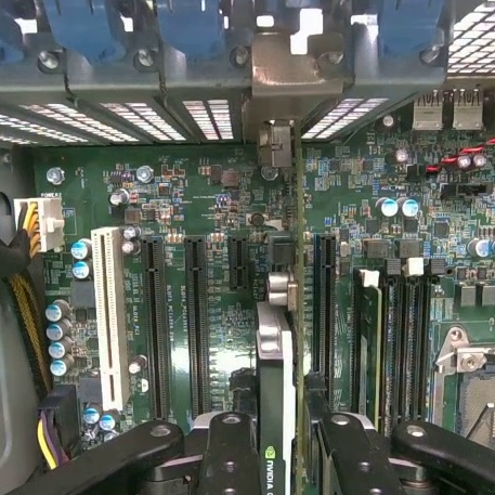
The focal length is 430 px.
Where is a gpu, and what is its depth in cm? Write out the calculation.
Location: (275, 361)
Opposite edges: (258, 401), (295, 400)
Size in the image = sqrt((295 - 258)**2 + (401 - 400)**2) = 37 px
Actual size ~ 1.2 cm
Depth = focal length * actual size / size in the image = 430 * 1.2 / 37 = 13.9 cm
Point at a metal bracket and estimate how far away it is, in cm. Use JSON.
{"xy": [294, 75], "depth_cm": 9.1}
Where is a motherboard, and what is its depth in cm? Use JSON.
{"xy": [202, 198], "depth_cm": 20.3}
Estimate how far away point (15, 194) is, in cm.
19.5
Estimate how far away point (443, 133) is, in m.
0.201
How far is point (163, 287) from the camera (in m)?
0.206
